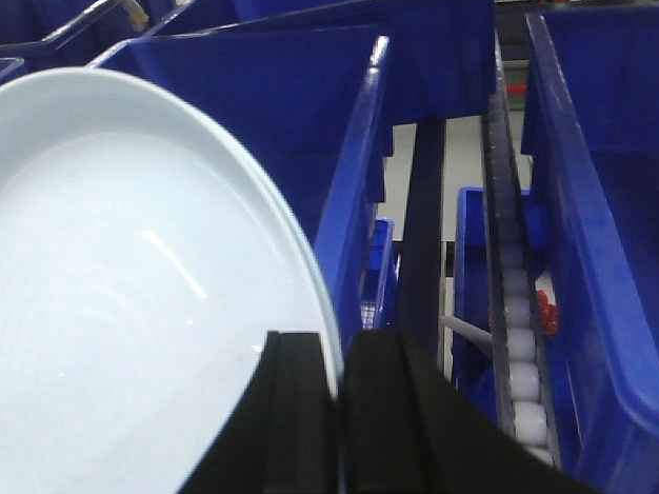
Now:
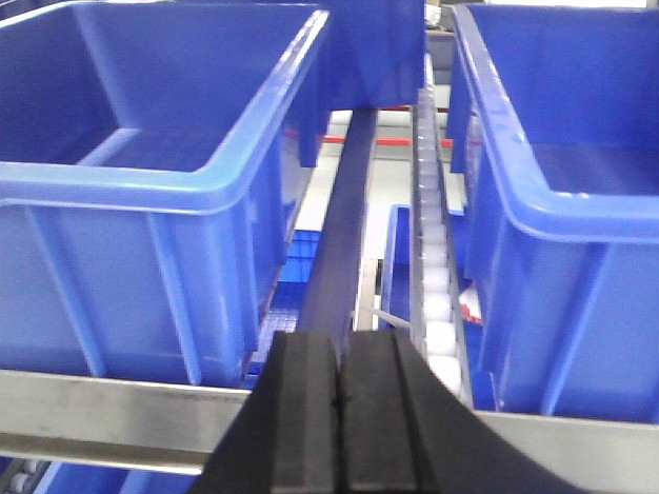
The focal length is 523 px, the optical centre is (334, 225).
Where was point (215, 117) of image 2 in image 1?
[278, 143]
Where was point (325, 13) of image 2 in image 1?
[388, 39]
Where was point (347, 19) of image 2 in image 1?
[410, 34]
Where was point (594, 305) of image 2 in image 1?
out of view
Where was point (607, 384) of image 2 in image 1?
out of view
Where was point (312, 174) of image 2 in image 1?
[380, 203]
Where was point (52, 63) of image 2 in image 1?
hidden
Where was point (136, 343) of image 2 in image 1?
hidden
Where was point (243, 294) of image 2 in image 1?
hidden
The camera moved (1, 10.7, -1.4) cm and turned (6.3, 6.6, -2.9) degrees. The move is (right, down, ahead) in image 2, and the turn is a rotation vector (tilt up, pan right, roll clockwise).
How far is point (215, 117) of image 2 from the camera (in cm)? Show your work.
Match in image 1: (278, 143)
Lens distortion: small
Without the rotation = (278, 143) rotated by (-6.3, -6.6, 2.9) degrees = (220, 196)
Parallax in y = 196 - 117 = 79 px
Pixels from centre = 196 - 225 = -29 px
Depth = (focal length · move down - pixels from centre · move ahead) / parallax = (523 · 10.7 - (-29) · (-1.4)) / 79 = (5596.1 - 40.6) / 79 = 5555.5 / 79 = 70.3 cm
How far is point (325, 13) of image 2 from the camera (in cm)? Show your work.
Match in image 1: (388, 39)
Lens distortion: small
Without the rotation = (388, 39) rotated by (-6.3, -6.6, 2.9) degrees = (334, 104)
Parallax in y = 104 - 13 = 91 px
Pixels from centre = 104 - 225 = -121 px
Depth = (focal length · move down - pixels from centre · move ahead) / parallax = (523 · 10.7 - (-121) · (-1.4)) / 91 = (5596.1 - 169.4) / 91 = 5426.7 / 91 = 59.6 cm
